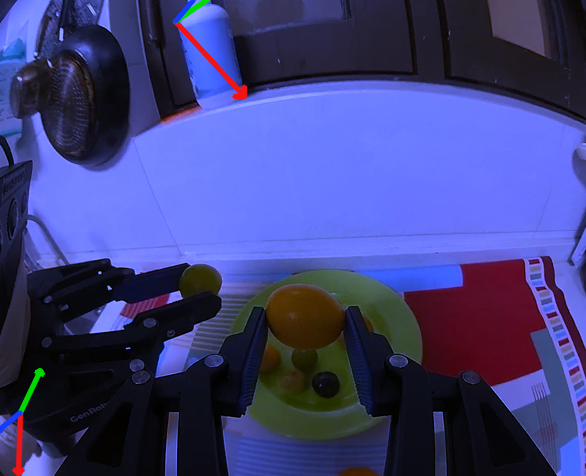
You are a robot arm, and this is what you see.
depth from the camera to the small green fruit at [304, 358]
0.235 m
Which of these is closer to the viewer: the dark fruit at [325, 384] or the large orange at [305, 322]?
the large orange
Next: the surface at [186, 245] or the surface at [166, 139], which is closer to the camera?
the surface at [166, 139]
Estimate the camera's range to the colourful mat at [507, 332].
0.214 m
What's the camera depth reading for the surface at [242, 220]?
0.335 m
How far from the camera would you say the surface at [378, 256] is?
0.319 m
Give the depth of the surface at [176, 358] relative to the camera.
0.280 m
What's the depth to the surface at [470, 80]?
0.222 m
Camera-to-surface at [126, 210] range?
0.353 m
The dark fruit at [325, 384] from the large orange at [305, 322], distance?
0.150 m
